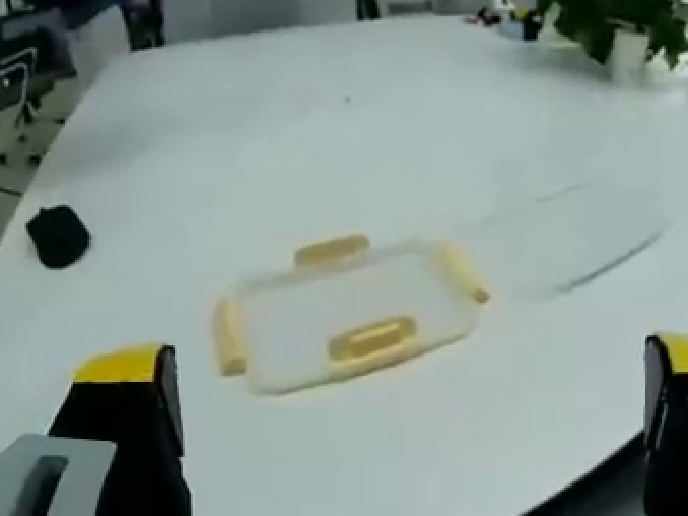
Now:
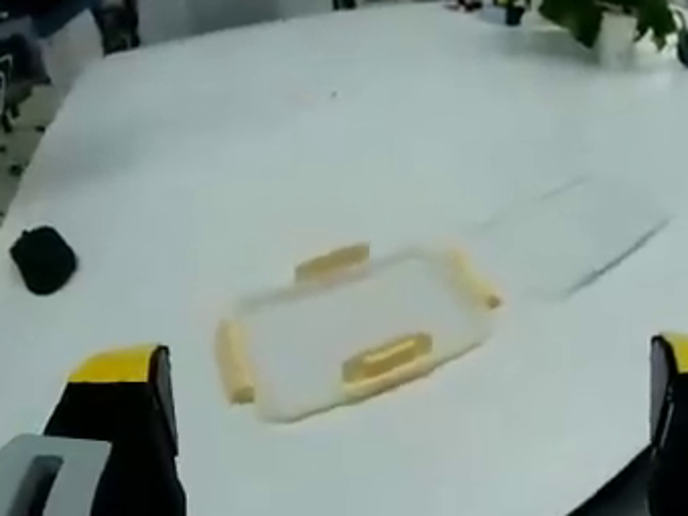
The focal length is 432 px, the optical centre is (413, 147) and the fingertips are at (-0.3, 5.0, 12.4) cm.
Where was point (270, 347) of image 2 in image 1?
[266, 326]
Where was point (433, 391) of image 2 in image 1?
[420, 375]
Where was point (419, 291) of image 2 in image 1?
[411, 282]
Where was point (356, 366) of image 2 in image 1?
[343, 345]
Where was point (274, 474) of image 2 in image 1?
[259, 443]
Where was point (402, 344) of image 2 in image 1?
[387, 326]
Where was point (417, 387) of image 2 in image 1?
[404, 369]
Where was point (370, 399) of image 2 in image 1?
[358, 377]
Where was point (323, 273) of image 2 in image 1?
[321, 260]
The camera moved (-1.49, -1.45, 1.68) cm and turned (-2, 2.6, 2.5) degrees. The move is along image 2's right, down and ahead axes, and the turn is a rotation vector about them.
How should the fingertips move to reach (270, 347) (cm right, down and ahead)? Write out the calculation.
Same point in image 1: (266, 326)
Lens distortion: too large to triangulate
Estimated depth ≈ 27.2 cm
Right of the camera ≈ -10.2 cm
Down from the camera ≈ 14.2 cm
From the fingertips = (right, down, depth) − fingertips = (-10.2, 14.2, 27.2) − (-0.3, 5.0, 12.4) = (-9.9, 9.2, 14.8) cm
Between the fingers? no
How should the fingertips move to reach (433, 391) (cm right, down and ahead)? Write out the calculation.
Same point in image 1: (420, 375)
Lens distortion: too large to triangulate
Estimated depth ≈ 24.8 cm
Right of the camera ≈ 1.3 cm
Down from the camera ≈ 15.8 cm
From the fingertips = (right, down, depth) − fingertips = (1.3, 15.8, 24.8) − (-0.3, 5.0, 12.4) = (1.6, 10.8, 12.4) cm
Between the fingers? no
